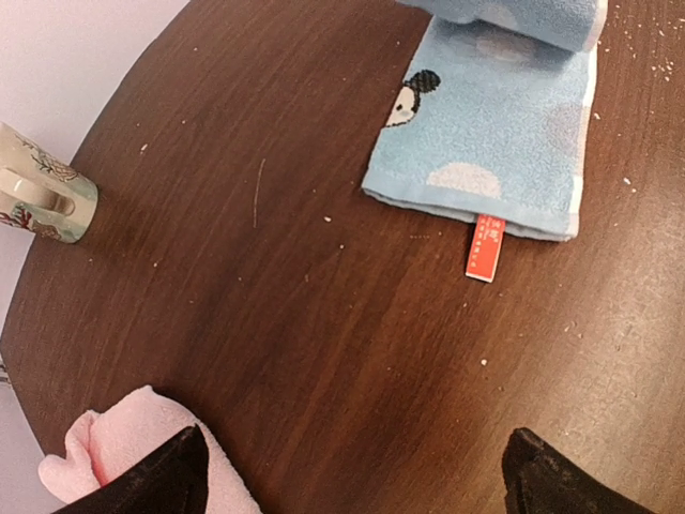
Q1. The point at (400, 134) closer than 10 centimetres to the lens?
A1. no

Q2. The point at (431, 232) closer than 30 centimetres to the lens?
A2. yes

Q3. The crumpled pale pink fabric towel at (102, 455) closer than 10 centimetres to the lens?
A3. no

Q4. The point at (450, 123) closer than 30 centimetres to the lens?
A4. yes

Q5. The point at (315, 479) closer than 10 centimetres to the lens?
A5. no

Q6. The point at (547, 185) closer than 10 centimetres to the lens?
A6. no

